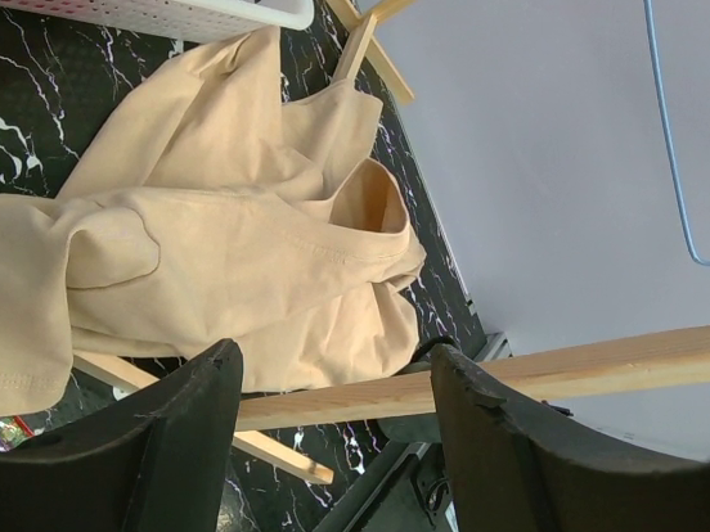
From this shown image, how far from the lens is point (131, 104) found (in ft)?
1.262

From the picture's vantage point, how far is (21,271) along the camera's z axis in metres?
0.206

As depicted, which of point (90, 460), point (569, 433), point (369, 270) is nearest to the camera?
point (90, 460)

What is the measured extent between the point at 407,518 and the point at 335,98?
477 millimetres

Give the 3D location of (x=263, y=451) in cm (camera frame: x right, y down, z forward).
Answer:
(-7.4, 14.9, 39.3)

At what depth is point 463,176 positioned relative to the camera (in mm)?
864

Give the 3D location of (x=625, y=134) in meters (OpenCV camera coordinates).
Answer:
(0.387, -0.188, 0.727)

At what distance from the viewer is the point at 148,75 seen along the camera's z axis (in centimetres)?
42.8

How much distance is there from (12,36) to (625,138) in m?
0.733

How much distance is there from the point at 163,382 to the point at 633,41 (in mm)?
793

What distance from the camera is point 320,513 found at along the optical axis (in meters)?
0.450

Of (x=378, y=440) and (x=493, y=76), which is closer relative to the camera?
(x=378, y=440)

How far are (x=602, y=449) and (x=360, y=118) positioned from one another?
0.578 m

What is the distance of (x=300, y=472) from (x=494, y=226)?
57.6 centimetres

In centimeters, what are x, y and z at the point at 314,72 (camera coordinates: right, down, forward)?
(-5.1, -24.2, 63.4)

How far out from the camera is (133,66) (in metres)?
0.418

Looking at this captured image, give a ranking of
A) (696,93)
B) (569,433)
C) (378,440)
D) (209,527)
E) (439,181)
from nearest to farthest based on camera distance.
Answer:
1. (569,433)
2. (209,527)
3. (378,440)
4. (696,93)
5. (439,181)

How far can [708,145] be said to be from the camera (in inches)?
26.76

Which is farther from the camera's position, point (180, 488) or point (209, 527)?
point (209, 527)

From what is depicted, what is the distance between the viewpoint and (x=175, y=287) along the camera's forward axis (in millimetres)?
262

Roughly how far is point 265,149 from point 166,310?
25.1cm

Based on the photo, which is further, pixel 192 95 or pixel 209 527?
pixel 192 95

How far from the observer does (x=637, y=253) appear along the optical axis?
2.494 ft
